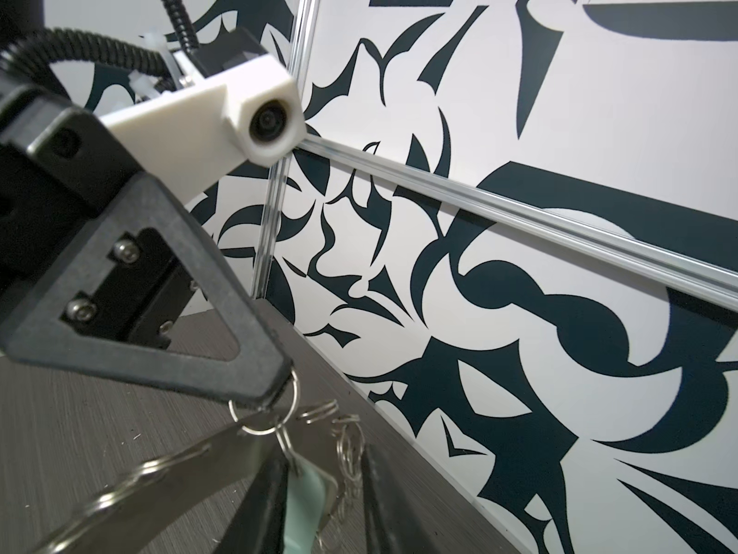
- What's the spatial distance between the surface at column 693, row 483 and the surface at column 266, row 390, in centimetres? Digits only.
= 52.9
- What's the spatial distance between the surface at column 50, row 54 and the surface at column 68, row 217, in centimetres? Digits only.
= 7.2
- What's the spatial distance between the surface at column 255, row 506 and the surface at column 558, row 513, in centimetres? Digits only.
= 57.1
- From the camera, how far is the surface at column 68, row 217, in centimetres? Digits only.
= 8.7
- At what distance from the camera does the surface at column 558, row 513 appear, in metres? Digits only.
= 0.477
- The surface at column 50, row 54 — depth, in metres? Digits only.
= 0.105
